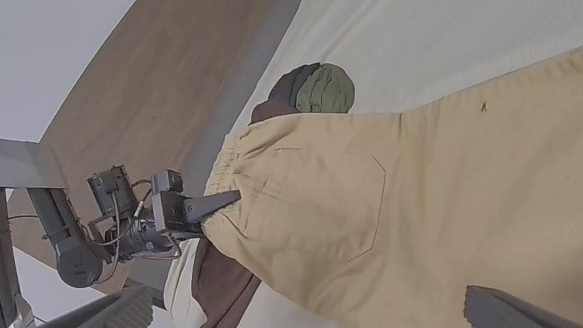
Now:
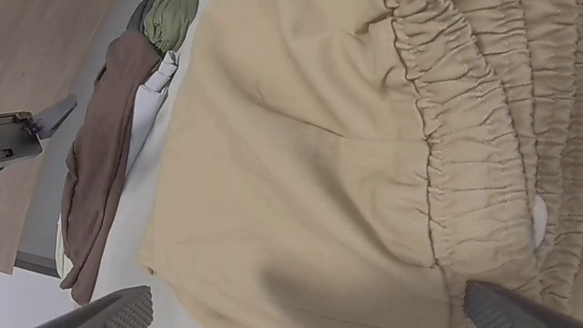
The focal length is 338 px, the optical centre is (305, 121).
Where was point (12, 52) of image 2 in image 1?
[144, 96]
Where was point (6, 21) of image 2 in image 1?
[141, 67]
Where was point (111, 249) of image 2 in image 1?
[261, 306]
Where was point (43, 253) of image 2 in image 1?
[150, 284]
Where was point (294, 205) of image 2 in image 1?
hidden
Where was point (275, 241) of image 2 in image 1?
out of view
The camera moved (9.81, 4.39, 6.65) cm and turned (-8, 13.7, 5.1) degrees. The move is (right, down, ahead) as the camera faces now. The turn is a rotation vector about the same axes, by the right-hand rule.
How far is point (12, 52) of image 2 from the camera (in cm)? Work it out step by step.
Same point in image 1: (144, 96)
Lens distortion: too large to triangulate
Estimated depth ≈ 73.4 cm
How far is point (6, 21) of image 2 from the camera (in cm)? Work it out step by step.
Same point in image 1: (141, 67)
Lens distortion: too large to triangulate
Estimated depth ≈ 72.8 cm
